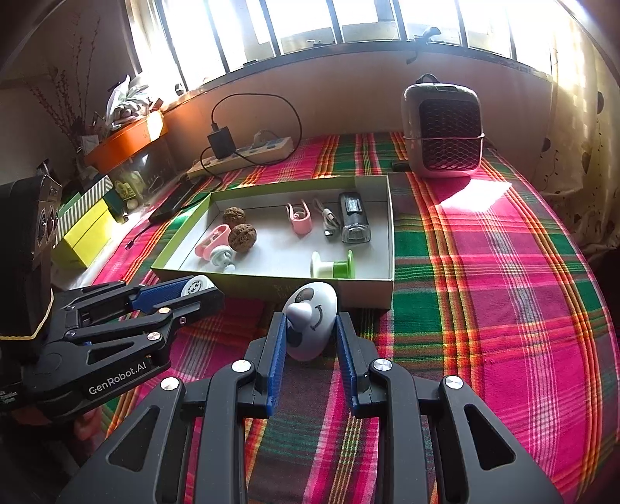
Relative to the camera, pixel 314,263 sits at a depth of 0.175m.
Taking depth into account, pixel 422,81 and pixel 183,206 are 0.456m apart.
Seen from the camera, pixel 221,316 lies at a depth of 0.201m.
